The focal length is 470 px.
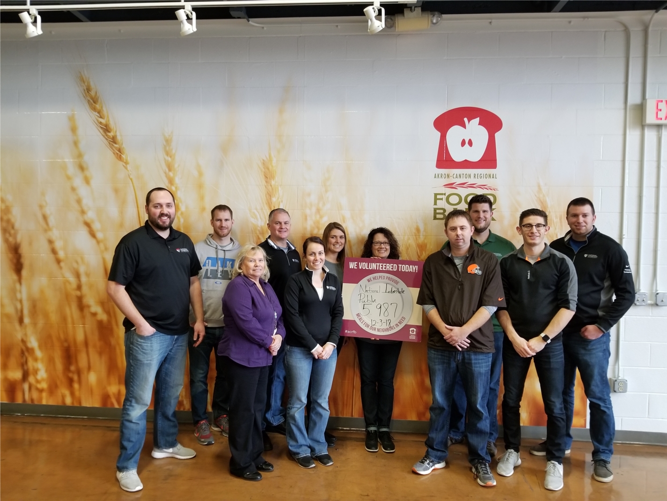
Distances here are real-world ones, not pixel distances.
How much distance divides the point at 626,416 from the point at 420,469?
1865mm

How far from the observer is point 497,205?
3.83 m

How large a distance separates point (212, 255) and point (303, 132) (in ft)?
4.17

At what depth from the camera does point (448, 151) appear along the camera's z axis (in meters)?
3.87

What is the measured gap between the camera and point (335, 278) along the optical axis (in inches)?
133

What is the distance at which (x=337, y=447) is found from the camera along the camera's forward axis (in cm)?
364

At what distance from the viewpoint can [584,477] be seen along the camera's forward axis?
10.6 ft

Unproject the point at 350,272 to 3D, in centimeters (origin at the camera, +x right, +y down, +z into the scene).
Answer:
(13, 17, 360)

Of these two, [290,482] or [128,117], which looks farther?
[128,117]

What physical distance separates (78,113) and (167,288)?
6.89 feet

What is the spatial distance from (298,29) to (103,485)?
370 centimetres

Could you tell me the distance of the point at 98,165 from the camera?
409 centimetres

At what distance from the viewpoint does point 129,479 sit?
120 inches

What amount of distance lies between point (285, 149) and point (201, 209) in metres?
0.89

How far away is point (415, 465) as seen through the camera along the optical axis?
3.30m

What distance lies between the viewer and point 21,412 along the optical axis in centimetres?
425

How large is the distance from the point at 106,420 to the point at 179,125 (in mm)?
2670

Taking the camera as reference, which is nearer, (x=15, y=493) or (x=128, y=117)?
(x=15, y=493)

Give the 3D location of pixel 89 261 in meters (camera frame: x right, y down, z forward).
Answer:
(-2.14, 0.09, 4.12)

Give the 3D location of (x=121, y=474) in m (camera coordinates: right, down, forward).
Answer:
(-1.39, 1.47, 3.09)

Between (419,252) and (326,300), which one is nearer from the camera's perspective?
(326,300)
